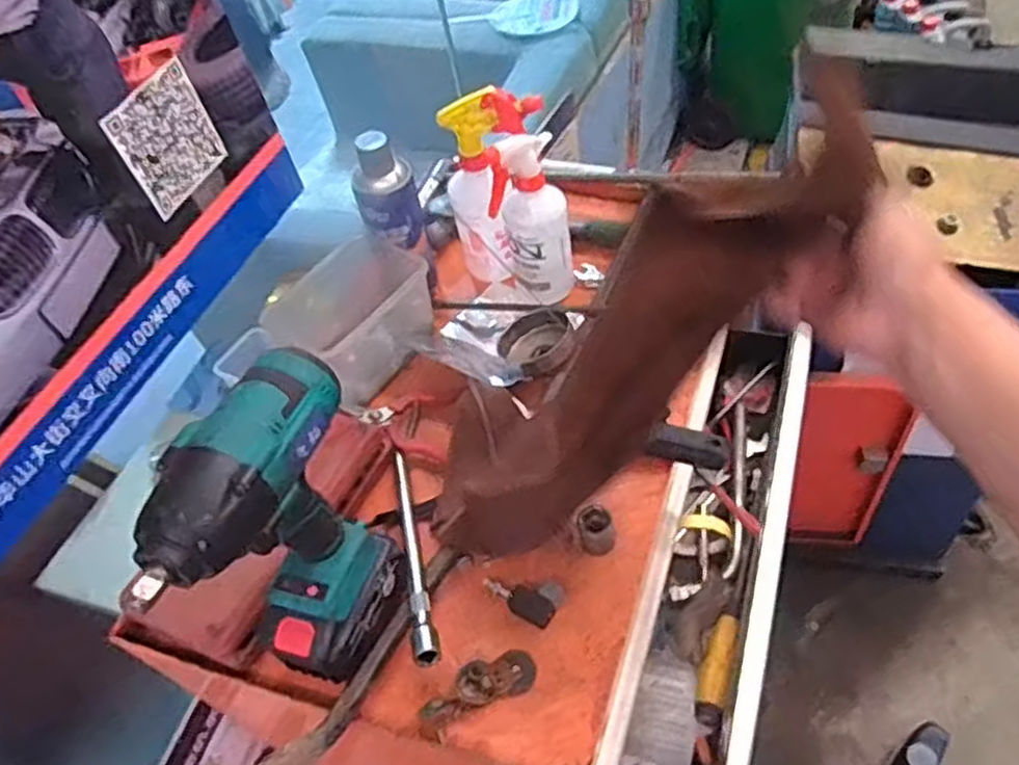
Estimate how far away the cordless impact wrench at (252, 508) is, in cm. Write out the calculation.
Opposite edges: (163, 451), (400, 602)
Physical size parallel to the image plane ≈ 20.2 cm
Apparent size = sqrt((400 - 163)^2 + (602 - 451)^2) = 281 px
Focal length ≈ 780 px
Distance = focal length * physical size / apparent size = 780 * 20.2 / 281 = 56.1 cm
